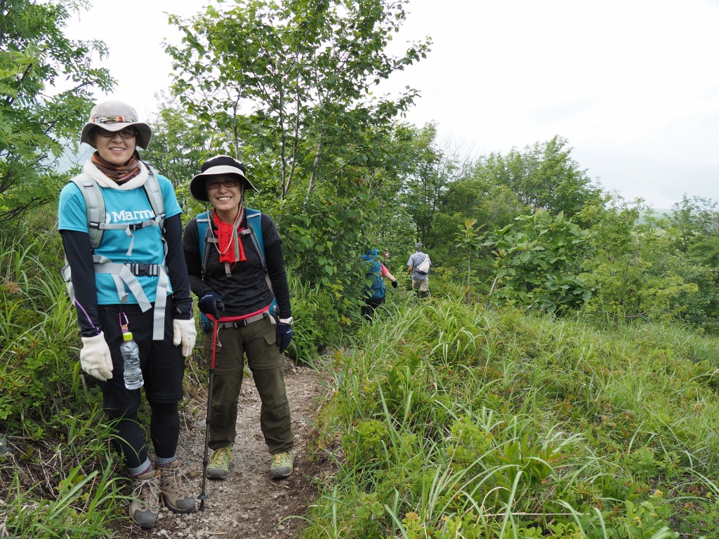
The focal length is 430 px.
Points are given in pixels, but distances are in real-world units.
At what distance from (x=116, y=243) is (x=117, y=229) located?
0.07 m

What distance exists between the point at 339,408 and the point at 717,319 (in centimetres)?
1995

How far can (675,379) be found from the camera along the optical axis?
15.9 feet

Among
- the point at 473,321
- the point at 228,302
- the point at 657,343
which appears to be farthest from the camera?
the point at 657,343

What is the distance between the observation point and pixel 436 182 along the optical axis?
2311cm

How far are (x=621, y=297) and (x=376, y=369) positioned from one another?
5.90 metres

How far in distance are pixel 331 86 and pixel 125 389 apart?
4.35 m

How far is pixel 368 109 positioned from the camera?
18.7 feet

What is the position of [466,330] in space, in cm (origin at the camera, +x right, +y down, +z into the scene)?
(101, 57, 407)

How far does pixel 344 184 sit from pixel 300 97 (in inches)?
47.4

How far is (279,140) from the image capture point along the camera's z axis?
18.5 ft

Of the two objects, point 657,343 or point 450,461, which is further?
point 657,343

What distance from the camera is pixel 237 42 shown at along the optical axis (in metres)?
4.89

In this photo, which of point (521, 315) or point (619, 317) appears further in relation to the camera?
point (619, 317)

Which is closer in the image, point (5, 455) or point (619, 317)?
point (5, 455)

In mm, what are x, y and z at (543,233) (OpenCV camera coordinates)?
(3068, -602, 7191)

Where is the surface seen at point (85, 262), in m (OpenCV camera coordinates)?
(-1.33, -0.04, 2.09)

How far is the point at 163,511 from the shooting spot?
2.53m

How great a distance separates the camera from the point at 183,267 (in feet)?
8.20

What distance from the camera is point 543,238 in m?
7.28

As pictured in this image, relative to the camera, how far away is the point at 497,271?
24.1 feet

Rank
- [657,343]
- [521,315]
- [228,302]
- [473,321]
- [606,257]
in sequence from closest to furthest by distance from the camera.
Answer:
[228,302] < [473,321] < [521,315] < [657,343] < [606,257]

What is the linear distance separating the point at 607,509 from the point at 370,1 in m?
5.50
